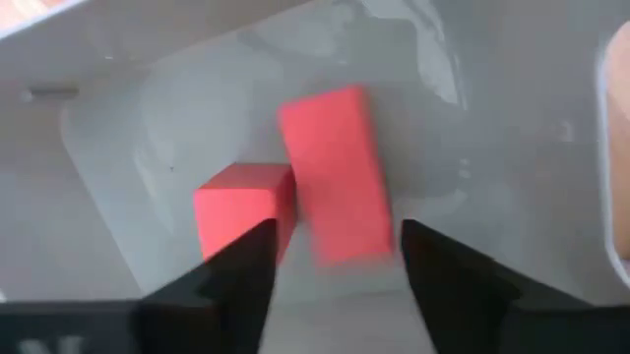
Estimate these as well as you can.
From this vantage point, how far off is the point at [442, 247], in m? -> 0.079 m
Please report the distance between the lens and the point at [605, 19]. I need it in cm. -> 8.8 cm
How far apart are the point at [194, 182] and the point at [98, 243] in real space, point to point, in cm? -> 5.8 cm
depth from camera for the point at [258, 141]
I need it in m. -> 0.136 m
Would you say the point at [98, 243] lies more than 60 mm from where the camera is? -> Yep
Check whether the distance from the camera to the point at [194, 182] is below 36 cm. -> Yep
